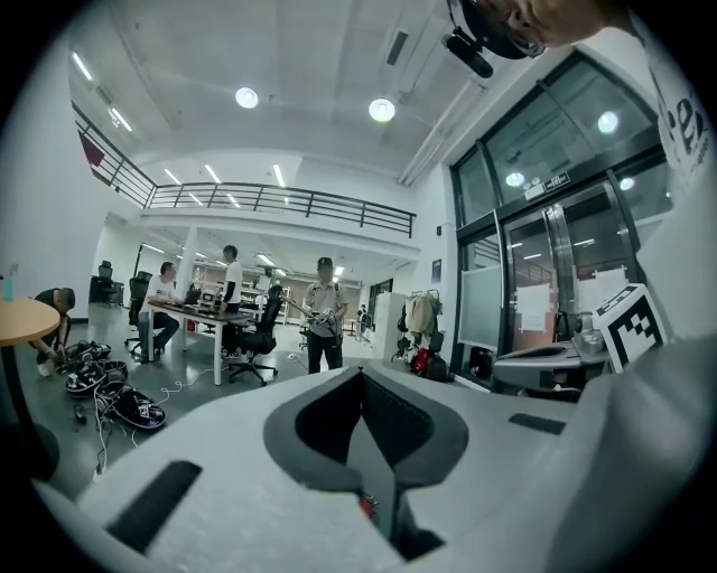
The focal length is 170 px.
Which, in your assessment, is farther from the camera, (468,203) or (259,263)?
(259,263)

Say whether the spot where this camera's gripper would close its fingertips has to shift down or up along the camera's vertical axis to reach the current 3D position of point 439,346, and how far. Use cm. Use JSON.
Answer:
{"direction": "down", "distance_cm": 92.8}

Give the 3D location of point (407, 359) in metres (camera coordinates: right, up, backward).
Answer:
(0.954, -1.471, -3.080)

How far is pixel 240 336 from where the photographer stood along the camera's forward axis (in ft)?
5.435

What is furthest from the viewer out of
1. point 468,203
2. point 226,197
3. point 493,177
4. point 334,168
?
point 334,168

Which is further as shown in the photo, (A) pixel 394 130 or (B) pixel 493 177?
(A) pixel 394 130

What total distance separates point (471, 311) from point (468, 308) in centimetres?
8.4

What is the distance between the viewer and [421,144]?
10.950 feet

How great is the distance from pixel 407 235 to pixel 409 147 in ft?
7.634

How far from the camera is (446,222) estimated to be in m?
3.007

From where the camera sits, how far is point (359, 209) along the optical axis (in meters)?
4.074

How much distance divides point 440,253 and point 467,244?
0.546 m

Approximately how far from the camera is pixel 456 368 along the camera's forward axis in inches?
104.05

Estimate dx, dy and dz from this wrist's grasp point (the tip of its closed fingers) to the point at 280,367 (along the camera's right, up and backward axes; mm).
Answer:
(-1215, -1234, -2224)

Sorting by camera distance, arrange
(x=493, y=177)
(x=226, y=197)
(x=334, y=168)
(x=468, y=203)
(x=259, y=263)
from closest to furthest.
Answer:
(x=493, y=177) < (x=468, y=203) < (x=226, y=197) < (x=334, y=168) < (x=259, y=263)

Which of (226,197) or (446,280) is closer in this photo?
(446,280)

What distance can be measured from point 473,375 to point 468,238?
2408 mm

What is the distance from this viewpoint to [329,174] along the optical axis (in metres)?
4.060

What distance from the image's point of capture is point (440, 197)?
10.517ft

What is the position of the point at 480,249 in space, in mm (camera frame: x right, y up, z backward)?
(2112, 627, -2536)

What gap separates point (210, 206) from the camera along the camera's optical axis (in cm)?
328.1

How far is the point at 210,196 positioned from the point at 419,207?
5.553 metres

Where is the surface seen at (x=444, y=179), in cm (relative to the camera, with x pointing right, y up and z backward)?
(189.4, 233.7, -314.5)

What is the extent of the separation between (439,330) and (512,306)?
3.709ft

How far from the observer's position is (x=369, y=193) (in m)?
4.200

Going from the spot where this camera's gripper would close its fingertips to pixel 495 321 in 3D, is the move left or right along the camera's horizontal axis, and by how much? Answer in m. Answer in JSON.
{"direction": "right", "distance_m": 2.006}

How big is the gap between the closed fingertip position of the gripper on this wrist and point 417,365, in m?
3.075
